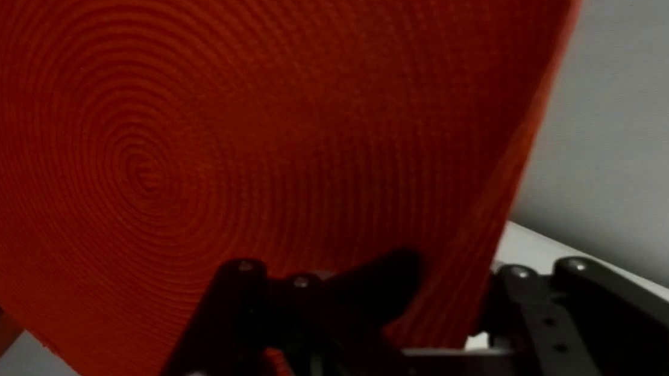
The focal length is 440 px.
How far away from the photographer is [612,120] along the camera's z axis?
1.671 ft

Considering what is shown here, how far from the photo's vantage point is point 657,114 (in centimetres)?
48.5

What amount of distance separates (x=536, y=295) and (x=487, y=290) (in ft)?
0.040

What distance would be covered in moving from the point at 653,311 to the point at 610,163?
51.0cm

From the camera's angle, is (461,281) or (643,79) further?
(643,79)

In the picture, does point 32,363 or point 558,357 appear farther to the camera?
point 32,363

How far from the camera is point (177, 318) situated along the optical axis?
0.734 feet

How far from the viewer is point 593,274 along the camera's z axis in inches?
4.69

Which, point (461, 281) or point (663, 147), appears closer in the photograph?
point (461, 281)

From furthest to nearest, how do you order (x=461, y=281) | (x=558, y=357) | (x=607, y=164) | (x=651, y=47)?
(x=607, y=164) → (x=651, y=47) → (x=461, y=281) → (x=558, y=357)

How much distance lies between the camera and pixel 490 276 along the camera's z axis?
129mm

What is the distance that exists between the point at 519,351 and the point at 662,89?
50.4cm

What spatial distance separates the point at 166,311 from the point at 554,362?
0.642ft

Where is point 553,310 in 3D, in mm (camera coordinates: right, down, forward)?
(52, 29, 106)

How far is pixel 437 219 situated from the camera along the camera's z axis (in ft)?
0.504

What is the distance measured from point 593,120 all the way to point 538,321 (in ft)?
1.656

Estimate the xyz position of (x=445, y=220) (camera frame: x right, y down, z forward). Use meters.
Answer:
(0.038, 0.011, 0.153)

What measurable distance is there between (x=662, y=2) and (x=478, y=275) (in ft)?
1.470

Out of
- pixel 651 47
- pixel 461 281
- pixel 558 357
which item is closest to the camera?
pixel 558 357

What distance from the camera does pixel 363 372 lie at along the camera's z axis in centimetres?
8.7

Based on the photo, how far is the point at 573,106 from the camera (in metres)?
0.519

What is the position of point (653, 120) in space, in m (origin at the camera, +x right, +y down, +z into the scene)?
(0.347, -0.074, 0.489)

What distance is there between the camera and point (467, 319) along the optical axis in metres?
0.106
